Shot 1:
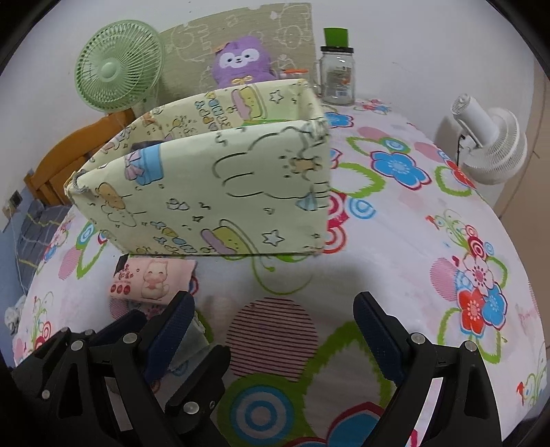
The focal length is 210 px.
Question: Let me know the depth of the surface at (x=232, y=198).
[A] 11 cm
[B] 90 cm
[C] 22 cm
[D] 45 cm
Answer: [A]

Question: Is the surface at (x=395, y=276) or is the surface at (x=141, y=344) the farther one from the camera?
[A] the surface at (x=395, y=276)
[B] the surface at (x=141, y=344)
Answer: [A]

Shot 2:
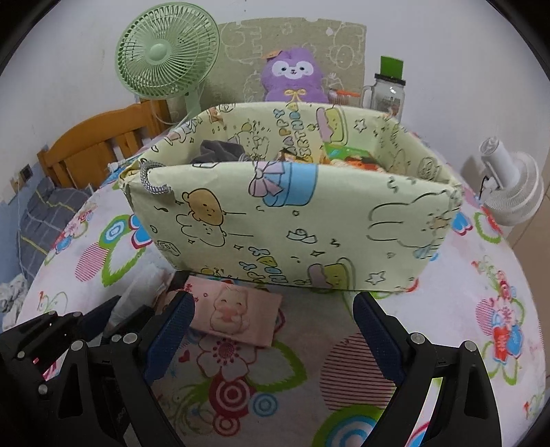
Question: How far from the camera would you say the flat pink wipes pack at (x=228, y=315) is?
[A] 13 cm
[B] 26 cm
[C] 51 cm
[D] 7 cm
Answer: [A]

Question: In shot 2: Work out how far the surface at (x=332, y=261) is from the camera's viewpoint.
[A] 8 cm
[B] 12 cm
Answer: [B]

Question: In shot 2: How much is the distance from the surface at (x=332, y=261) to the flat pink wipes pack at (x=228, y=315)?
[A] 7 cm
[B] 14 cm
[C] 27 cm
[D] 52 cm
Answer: [A]

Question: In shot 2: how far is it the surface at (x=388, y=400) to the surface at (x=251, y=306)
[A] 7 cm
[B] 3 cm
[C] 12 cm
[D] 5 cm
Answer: [C]

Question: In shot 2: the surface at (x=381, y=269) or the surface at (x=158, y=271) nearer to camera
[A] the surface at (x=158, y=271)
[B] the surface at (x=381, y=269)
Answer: [B]

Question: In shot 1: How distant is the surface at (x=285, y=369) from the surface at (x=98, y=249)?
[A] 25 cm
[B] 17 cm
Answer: [A]

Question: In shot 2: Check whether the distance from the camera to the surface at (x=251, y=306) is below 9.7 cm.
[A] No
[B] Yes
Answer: [A]

